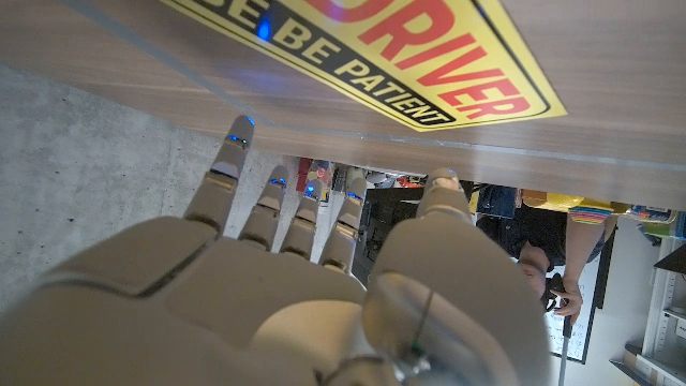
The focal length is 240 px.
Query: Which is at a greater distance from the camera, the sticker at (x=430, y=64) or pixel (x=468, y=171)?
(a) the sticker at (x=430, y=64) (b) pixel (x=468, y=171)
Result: (b) pixel (x=468, y=171)
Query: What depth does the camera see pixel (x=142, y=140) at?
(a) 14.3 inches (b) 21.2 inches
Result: (a) 14.3 inches
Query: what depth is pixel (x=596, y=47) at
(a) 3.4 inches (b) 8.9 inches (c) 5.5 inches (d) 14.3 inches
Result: (a) 3.4 inches
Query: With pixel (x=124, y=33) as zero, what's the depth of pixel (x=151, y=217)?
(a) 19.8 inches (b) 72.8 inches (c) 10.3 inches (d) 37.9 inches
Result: (c) 10.3 inches
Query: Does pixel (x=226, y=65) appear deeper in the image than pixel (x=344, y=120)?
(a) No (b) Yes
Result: (a) No
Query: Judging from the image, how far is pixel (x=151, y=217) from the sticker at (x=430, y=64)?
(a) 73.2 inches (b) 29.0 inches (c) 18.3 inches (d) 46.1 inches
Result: (c) 18.3 inches
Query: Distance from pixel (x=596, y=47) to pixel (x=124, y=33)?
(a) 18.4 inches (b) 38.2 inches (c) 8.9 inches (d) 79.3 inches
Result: (c) 8.9 inches
